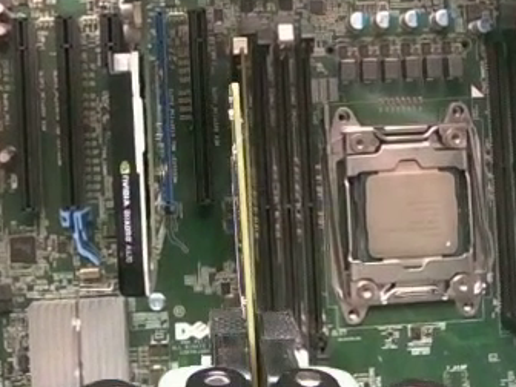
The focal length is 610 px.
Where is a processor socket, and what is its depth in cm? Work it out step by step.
Location: (409, 211)
Edge pixels: (402, 127), (414, 301)
Apparent size = √((414 - 402)² + (301 - 127)²) = 174 px
Real size ≈ 8.3 cm
Depth = focal length · real size / apparent size = 610 · 8.3 / 174 = 29.1 cm
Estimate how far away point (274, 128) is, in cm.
28.8
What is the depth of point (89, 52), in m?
0.288
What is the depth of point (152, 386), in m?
0.285
